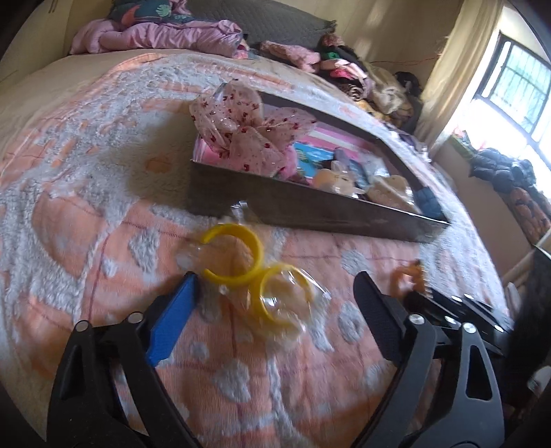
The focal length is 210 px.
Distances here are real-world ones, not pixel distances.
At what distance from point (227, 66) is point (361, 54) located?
215.9 cm

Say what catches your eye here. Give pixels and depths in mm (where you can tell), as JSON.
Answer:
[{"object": "spotted bow", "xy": [241, 128], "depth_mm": 140}, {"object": "window", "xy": [517, 83]}, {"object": "dark shallow box", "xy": [310, 207], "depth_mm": 143}]

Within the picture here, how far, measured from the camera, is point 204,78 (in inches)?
14.88

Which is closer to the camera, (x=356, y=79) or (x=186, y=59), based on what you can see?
(x=186, y=59)

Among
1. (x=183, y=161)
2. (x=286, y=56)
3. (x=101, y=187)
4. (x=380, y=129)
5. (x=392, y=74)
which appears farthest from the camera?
(x=392, y=74)

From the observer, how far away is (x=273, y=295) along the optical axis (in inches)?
4.40

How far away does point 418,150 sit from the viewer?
1.218m

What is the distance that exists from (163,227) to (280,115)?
0.127m

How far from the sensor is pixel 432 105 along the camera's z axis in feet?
4.162

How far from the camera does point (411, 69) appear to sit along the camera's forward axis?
4.791 ft

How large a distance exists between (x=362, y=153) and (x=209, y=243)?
12.62 inches

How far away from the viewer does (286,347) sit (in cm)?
9.9

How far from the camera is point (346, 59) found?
4.262ft

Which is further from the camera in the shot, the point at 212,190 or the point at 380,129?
the point at 380,129

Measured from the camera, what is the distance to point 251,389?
7.9cm

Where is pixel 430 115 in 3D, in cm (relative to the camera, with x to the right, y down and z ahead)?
(135.7, -89.9, 130.9)

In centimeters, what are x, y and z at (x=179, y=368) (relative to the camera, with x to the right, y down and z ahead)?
(-4.4, 6.8, 7.2)

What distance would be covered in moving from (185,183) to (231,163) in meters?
0.040
